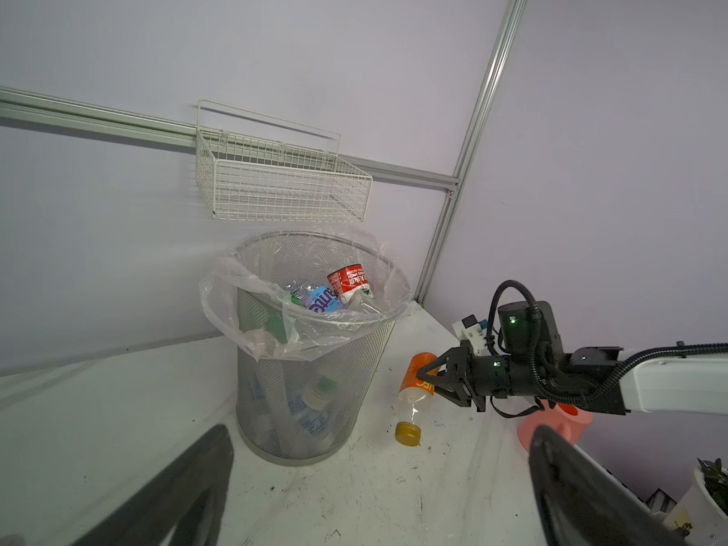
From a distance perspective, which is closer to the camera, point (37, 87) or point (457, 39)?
point (37, 87)

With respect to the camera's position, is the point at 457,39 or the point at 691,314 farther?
the point at 457,39

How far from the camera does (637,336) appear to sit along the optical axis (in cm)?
61.0

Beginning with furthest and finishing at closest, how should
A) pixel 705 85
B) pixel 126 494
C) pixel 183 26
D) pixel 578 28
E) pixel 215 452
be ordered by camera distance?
pixel 578 28
pixel 705 85
pixel 183 26
pixel 126 494
pixel 215 452

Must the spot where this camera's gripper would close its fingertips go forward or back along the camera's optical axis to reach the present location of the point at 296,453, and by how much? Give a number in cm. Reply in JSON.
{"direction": "forward", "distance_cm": 38.0}

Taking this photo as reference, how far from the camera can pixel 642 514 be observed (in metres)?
0.059

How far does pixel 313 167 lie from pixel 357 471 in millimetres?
538

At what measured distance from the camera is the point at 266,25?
1.674ft

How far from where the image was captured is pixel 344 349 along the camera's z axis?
378 mm

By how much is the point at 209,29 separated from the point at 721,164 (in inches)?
34.48

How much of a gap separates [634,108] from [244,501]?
94.6 cm

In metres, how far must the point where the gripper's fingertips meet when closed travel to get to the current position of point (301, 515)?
0.445

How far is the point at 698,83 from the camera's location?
507 millimetres

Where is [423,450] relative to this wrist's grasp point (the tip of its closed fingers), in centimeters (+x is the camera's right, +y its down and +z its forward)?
(10.7, 25.7, 47.1)

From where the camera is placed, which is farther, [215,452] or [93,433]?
[93,433]

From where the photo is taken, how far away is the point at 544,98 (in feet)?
2.349

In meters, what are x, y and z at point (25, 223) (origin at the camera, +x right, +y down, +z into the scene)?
(-0.492, -0.068, 0.483)

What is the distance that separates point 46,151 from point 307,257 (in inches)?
15.03

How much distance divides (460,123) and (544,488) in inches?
35.60

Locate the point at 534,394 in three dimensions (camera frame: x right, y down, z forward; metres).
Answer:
(0.236, 0.156, 0.410)

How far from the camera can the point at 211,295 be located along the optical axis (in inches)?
15.28

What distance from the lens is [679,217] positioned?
1.776 feet

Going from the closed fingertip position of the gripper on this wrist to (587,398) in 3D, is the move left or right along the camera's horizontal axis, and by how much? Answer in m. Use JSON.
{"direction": "right", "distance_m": 0.265}

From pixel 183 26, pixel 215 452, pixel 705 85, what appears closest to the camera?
pixel 215 452

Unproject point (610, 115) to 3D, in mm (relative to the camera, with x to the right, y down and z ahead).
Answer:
(526, -313, 614)

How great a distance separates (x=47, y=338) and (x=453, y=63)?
0.975 meters

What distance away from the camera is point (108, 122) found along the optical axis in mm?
466
